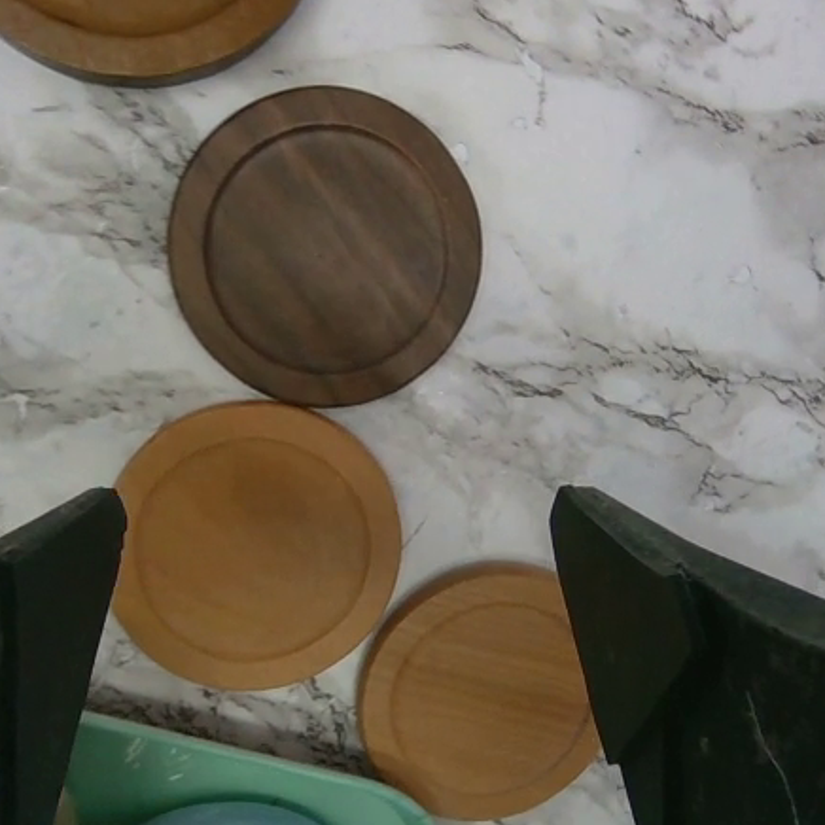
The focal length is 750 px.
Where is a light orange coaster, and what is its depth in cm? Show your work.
Location: (263, 526)
Endpoints: (253, 686), (262, 403)
Span in the image = sqrt((262 - 253)^2 + (686 - 403)^2) = 283 px
Real span ≈ 8.8 cm
Depth = focal length * real span / span in the image = 750 * 8.8 / 283 = 23.3 cm
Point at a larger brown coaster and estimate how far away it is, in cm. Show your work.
Location: (326, 226)
Endpoints: (237, 116), (412, 379)
Span in the image = sqrt((412 - 237)^2 + (379 - 116)^2) = 316 px
Real span ≈ 8.8 cm
Depth = focal length * real span / span in the image = 750 * 8.8 / 316 = 20.9 cm
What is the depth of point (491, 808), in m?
0.25
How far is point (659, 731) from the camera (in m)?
0.10
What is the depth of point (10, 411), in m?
0.21
